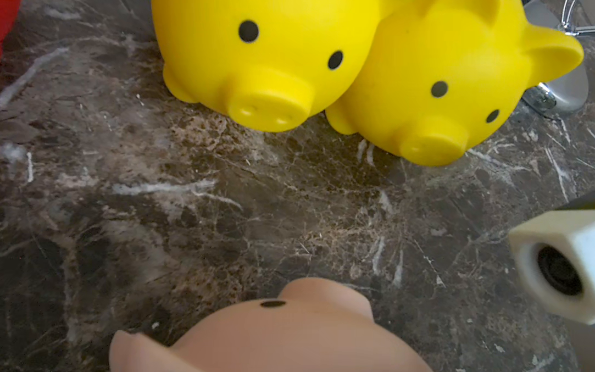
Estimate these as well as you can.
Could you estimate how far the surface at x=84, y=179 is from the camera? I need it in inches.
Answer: 6.2 inches.
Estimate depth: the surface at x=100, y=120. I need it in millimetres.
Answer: 170 millimetres.
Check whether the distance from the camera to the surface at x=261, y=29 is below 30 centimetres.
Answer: Yes.
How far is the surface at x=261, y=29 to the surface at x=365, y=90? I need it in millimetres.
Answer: 78 millimetres.
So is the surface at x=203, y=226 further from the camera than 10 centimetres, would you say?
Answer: Yes.
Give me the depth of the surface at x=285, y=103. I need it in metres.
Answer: 0.148 metres.
